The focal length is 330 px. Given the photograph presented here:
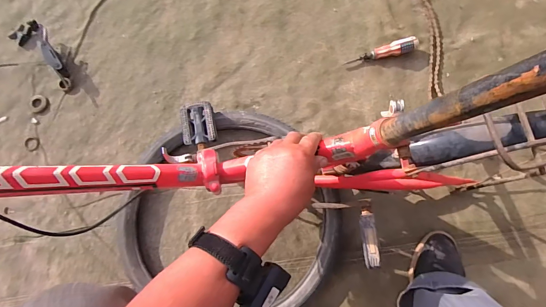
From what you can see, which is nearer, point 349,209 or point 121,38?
point 349,209

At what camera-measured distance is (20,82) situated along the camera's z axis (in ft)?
2.530

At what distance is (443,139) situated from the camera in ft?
1.602

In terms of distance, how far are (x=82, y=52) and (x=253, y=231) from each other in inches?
27.73

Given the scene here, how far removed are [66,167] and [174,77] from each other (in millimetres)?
437

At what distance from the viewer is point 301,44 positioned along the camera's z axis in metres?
0.807

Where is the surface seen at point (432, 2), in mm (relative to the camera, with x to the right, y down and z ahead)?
(401, -378, 804)

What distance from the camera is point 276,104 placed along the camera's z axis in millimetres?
774

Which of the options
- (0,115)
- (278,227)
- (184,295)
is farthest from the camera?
(0,115)

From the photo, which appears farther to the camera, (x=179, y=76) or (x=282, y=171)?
(x=179, y=76)

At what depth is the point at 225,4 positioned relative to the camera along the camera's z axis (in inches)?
32.87

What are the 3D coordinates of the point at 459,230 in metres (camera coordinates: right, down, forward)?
(0.413, 0.169, 0.696)

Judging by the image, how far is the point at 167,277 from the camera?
30.1cm

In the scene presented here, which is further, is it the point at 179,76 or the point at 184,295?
the point at 179,76

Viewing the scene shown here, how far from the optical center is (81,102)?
779 millimetres

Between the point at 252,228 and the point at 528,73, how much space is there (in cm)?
26.5

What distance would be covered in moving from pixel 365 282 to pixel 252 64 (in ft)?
1.839

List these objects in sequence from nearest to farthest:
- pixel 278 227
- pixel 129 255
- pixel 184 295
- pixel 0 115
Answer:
pixel 184 295 → pixel 278 227 → pixel 129 255 → pixel 0 115

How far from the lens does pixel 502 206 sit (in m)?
0.695

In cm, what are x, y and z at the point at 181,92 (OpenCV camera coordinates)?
(-21.5, -14.3, 79.1)

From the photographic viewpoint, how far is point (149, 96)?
782 mm

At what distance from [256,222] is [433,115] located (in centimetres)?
20.3

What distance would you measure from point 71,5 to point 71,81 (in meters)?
0.199
